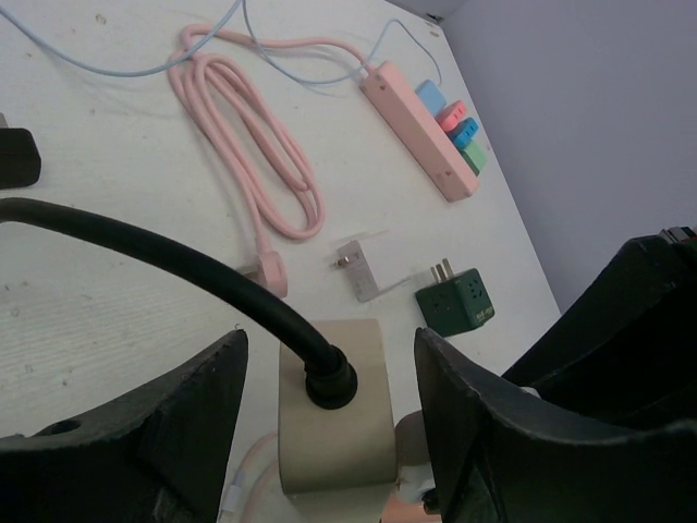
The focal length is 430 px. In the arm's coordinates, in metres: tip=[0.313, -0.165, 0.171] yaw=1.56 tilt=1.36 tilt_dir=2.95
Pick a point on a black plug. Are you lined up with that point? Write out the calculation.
Black plug: pixel (329, 379)
Where the gripper would land if lowered vertically: (166, 392)
Error right in the image ~ -0.026 m, after correcting for the viewing angle (in raw pixels, the point is right of the landing spot)
Error up in the image ~ -0.023 m, after correcting for the viewing angle (in raw pixels, the point is above the landing spot)
Image right, in the arm's axes = (cos(yaw), sin(yaw)) = (cos(1.56), sin(1.56)) = (0.011, 1.000)
Image up, in the arm's axes = (-sin(yaw), cos(yaw)) = (-1.000, 0.011)
Move = error right * image right + error up * image up = -0.026 * (0.011, 1.000) + (-0.023) * (-1.000, 0.011) = (0.023, -0.026) m
Goal = tip + move = (0.313, -0.165) + (0.023, -0.026) = (0.336, -0.191) m
Length of the move = sqrt(0.023**2 + (-0.026)**2) = 0.035 m
Lined up (within 0.02 m)? 0.035 >= 0.02, so no
